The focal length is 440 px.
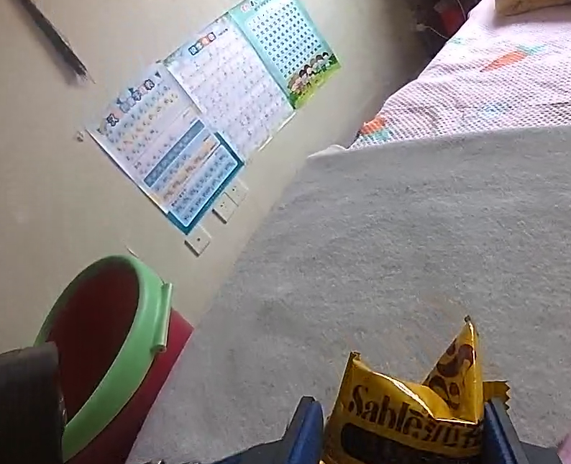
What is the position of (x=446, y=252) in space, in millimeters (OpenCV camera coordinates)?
(96, 12, 253)

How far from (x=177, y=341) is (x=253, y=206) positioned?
1.461 metres

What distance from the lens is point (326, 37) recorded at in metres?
2.023

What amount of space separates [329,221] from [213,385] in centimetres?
15.3

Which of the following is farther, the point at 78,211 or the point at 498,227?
the point at 78,211

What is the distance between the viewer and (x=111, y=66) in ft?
4.611

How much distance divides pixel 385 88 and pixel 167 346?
7.329 ft

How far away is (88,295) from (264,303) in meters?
0.254

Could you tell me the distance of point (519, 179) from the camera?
258 millimetres

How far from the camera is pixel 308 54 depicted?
196.5cm

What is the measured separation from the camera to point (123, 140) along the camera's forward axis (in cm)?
146.1

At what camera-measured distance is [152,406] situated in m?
0.331

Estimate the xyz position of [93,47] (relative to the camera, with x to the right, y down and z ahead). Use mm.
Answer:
(-701, -652, 1352)

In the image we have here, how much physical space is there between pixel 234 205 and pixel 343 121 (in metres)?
0.738

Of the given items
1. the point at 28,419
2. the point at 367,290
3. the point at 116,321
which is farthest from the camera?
the point at 116,321

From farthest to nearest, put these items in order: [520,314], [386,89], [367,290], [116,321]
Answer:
[386,89], [116,321], [367,290], [520,314]

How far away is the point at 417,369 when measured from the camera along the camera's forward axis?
0.210 meters

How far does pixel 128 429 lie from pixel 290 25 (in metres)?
1.911

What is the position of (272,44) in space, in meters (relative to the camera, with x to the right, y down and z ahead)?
(-0.095, -0.822, 1.833)

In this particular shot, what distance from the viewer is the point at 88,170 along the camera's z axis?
1389mm

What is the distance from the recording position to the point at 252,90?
5.879ft

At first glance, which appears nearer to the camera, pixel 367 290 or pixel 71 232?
pixel 367 290

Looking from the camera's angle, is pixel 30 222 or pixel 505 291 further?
pixel 30 222
